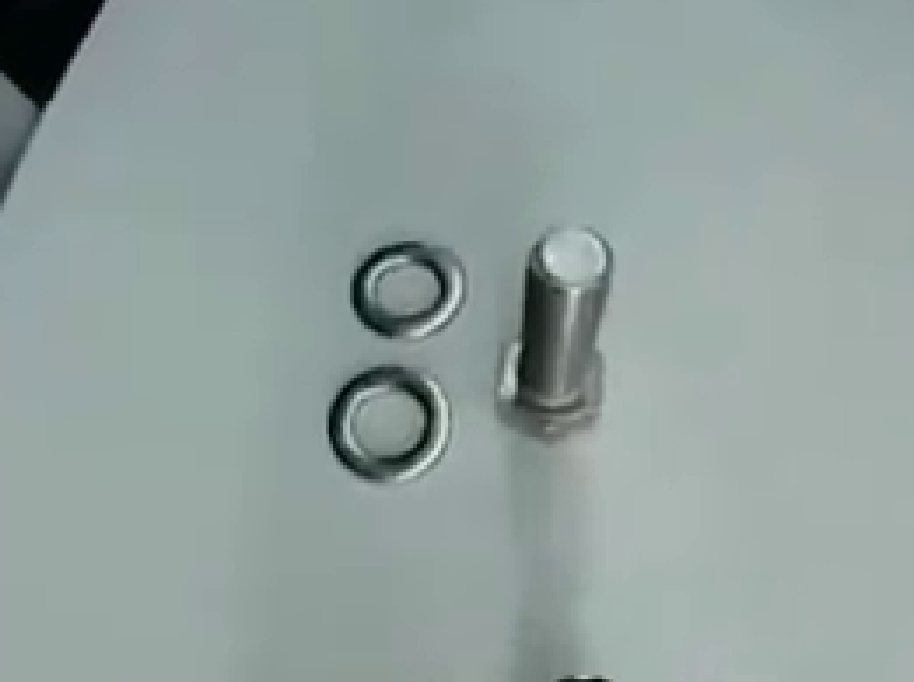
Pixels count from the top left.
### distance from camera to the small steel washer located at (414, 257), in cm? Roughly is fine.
Roughly 24 cm.

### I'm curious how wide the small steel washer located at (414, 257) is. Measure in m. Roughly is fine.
Approximately 0.04 m.

